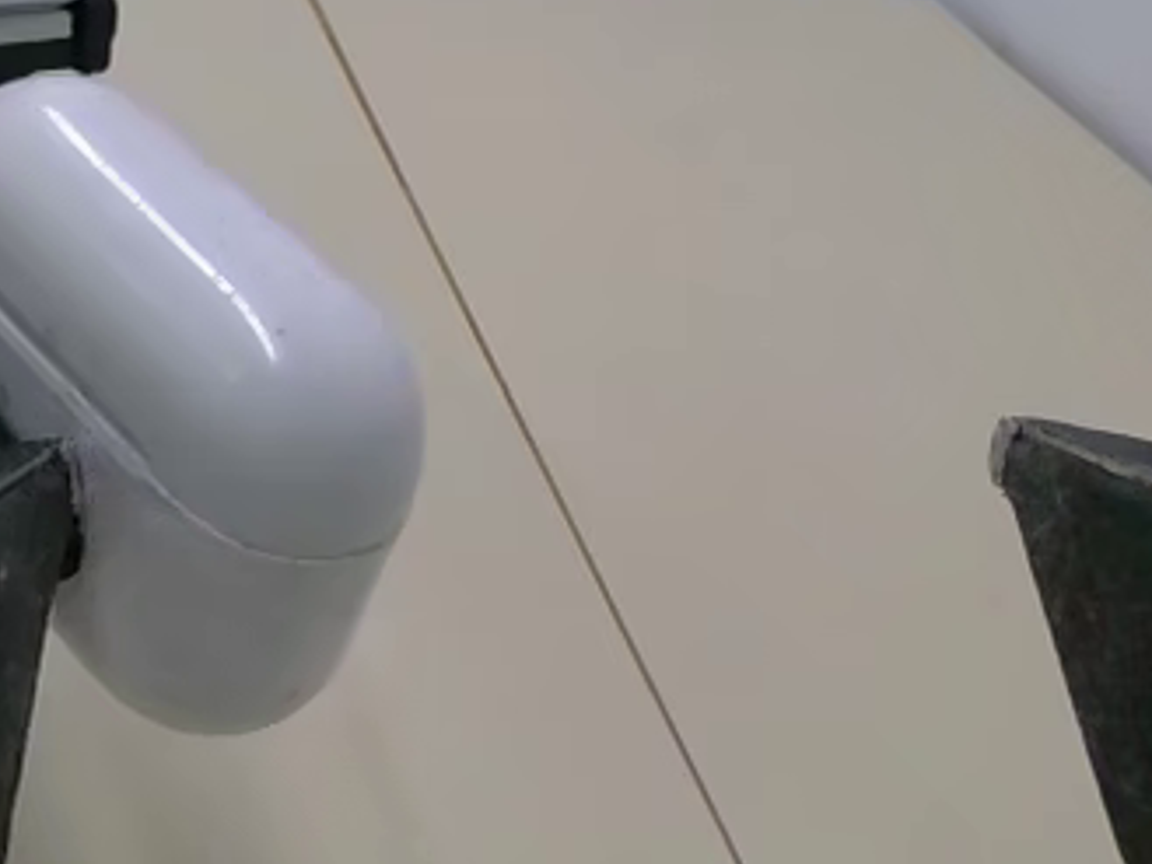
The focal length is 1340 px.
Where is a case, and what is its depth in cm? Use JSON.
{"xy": [180, 390], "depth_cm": 9.5}
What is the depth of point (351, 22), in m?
0.621
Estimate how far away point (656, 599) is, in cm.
37.2
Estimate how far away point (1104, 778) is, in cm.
8.8
